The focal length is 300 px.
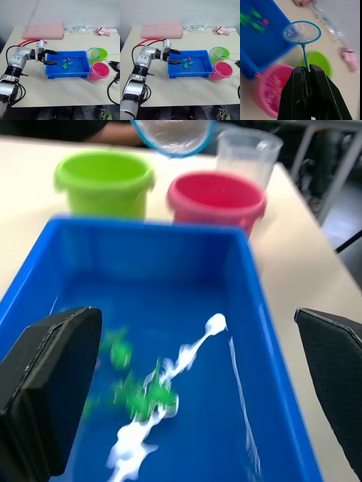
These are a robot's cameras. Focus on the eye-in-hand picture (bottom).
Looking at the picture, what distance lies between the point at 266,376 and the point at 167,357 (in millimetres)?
87

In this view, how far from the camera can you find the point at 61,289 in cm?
28.2

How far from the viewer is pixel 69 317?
3.11 inches

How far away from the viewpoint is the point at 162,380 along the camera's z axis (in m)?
0.22

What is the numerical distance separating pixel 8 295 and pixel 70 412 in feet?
0.54

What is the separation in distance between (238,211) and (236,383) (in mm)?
162

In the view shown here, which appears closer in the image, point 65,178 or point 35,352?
point 35,352

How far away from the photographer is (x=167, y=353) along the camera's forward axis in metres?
0.24

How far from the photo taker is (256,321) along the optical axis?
20.1 cm

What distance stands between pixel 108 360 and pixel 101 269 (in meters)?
0.10

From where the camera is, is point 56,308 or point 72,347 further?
point 56,308

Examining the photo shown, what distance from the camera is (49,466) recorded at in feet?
0.21

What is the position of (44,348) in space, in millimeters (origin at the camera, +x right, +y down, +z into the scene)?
(-30, 10, 65)

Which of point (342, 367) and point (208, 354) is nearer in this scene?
point (342, 367)

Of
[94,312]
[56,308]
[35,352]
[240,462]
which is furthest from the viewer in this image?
[56,308]

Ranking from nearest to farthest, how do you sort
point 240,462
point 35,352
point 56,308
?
point 35,352 → point 240,462 → point 56,308

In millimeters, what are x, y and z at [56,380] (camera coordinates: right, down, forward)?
(-26, 16, 62)

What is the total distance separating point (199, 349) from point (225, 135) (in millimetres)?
337

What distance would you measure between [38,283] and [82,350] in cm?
18.2

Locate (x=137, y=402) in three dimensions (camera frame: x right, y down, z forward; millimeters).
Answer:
(-30, 71, 207)

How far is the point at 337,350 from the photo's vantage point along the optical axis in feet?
0.24

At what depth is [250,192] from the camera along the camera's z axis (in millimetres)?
346

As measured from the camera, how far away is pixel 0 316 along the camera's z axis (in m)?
0.19
